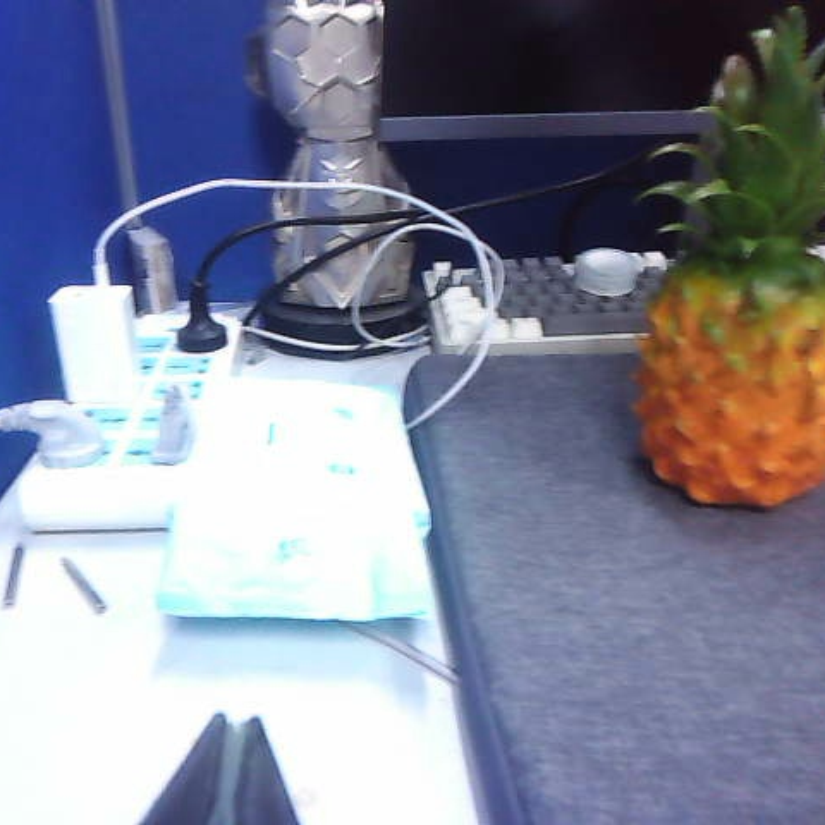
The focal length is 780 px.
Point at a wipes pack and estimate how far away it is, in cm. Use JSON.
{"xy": [299, 519], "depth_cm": 33.9}
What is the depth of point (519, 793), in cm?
24.1
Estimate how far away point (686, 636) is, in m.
0.306
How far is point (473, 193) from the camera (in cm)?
69.9
